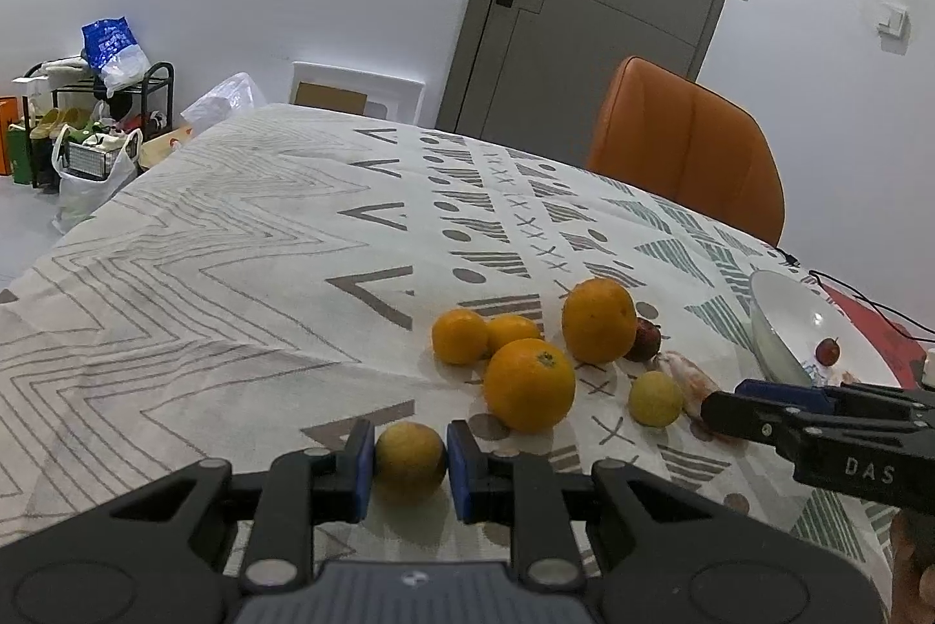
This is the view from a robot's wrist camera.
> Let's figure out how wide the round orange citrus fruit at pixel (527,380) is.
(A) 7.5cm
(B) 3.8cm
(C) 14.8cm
B
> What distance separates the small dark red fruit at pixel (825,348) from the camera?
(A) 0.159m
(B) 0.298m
B
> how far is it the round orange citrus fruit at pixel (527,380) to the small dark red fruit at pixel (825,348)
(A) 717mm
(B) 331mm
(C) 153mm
B
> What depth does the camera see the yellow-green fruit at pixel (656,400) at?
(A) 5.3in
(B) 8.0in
B
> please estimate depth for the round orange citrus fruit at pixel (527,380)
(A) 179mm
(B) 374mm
A
